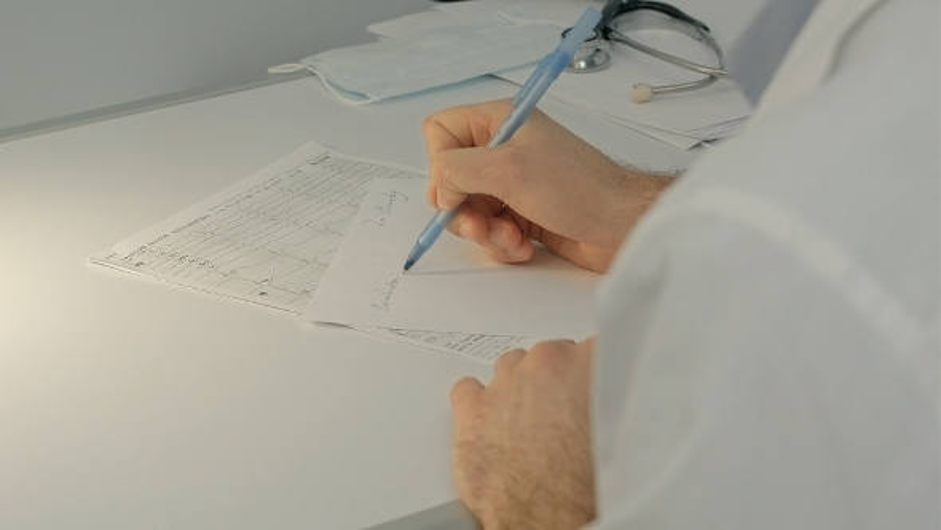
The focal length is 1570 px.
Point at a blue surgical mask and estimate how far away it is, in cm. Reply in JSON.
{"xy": [433, 56], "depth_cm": 99.4}
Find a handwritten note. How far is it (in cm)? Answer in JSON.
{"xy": [444, 278], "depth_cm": 72.7}
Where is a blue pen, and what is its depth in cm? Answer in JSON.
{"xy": [515, 117], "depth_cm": 75.0}
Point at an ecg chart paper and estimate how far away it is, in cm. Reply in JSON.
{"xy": [278, 241], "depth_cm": 75.8}
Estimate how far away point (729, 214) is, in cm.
43.4
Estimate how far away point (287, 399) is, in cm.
64.4
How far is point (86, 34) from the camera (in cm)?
115.2
